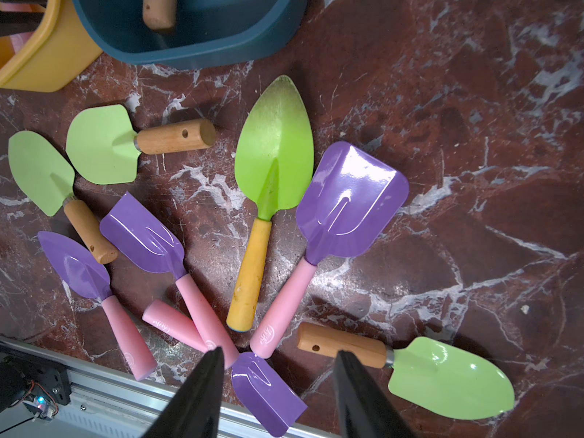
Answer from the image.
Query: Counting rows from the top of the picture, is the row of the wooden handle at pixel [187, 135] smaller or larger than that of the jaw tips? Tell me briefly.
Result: The row number is smaller for the wooden handle at pixel [187, 135].
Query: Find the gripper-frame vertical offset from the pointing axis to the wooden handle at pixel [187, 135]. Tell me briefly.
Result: Around 0.054 m up, I think.
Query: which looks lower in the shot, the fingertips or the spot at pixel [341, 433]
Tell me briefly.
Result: In the shot, the spot at pixel [341, 433] appears lower than the fingertips.
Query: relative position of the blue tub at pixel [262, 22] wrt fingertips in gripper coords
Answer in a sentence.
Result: The fingertips need to go 0.010 m to the left, 0.120 m up and 0.112 m forward.
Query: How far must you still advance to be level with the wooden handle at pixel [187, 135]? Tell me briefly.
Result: Approx. 0.155 m.
